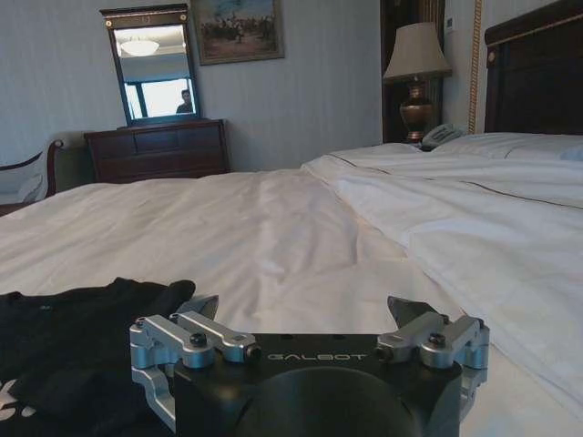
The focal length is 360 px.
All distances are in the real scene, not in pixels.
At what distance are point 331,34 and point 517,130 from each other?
224.3cm

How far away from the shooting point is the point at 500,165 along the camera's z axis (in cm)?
70.5

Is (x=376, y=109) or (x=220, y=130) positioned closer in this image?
(x=220, y=130)

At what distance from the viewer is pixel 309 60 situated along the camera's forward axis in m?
3.419

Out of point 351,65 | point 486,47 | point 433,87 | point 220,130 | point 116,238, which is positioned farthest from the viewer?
point 351,65

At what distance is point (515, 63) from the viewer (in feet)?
5.519

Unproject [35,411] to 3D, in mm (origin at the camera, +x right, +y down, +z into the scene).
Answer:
(-242, 183, 341)

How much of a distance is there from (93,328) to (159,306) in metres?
0.084

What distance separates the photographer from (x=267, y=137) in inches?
141.00

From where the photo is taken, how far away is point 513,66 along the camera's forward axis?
5.570ft

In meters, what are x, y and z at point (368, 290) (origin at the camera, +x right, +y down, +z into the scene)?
(0.109, 0.092, 0.478)

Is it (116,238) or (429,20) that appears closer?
(116,238)

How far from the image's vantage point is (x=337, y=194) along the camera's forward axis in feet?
3.486

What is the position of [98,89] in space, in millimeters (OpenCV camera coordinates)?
(-1760, -1239, 3305)

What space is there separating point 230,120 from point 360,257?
3122 mm

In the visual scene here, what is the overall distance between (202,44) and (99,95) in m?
1.077

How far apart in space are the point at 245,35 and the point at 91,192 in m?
2.479

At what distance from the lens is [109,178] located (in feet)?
10.062

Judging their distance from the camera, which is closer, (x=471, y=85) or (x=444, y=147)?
(x=444, y=147)

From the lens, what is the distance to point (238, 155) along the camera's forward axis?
11.814 ft

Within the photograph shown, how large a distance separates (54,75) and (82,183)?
1.053 meters

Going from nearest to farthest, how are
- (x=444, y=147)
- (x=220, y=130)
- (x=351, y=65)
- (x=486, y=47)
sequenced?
(x=444, y=147), (x=486, y=47), (x=220, y=130), (x=351, y=65)

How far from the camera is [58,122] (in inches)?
131.88
